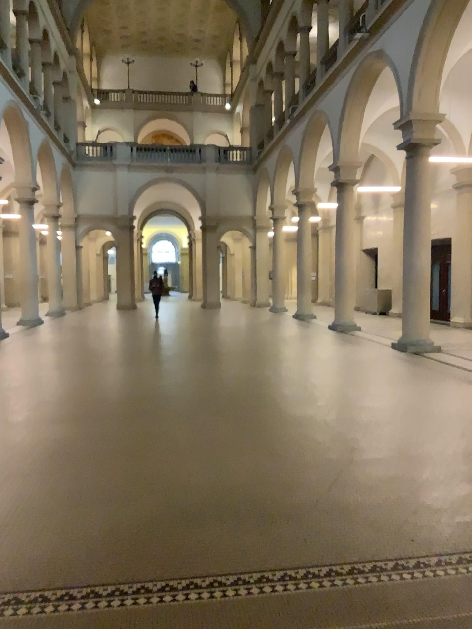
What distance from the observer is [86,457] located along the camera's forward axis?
4402 millimetres

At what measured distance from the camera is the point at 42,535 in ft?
10.3

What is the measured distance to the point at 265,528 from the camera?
3.21 m

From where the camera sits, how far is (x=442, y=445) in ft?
15.2

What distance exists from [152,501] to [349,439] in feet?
6.55

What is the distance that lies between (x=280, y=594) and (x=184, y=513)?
1.01 meters

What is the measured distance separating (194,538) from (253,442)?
1697mm

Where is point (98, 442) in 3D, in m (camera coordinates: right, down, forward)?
(-1.24, 1.22, 4.76)

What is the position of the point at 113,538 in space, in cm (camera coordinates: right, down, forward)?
(-72, 136, 310)

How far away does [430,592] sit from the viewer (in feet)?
8.43

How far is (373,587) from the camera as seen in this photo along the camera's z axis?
262 centimetres

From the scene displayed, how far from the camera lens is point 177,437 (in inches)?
192

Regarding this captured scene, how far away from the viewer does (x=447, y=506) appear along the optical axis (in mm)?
3498

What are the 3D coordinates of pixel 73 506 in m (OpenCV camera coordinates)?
(-1.07, 1.32, 3.51)

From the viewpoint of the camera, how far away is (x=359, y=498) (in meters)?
3.61
